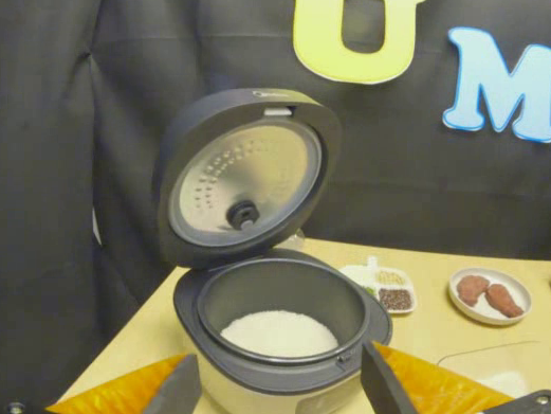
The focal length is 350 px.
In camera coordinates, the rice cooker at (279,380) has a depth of 30.4 cm.
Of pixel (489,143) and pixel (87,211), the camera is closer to pixel (489,143).
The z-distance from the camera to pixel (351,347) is 34.3 cm.
